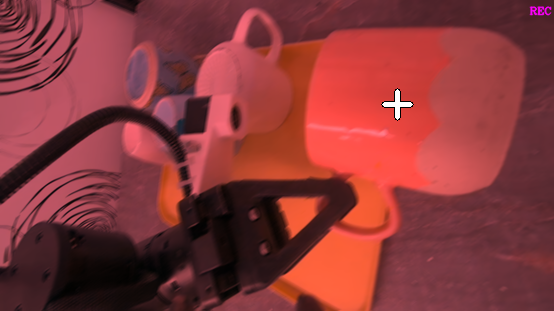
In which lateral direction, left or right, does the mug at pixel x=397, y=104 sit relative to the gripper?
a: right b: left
a: right
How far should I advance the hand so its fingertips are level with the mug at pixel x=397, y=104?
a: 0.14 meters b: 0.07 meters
b: 0.07 meters
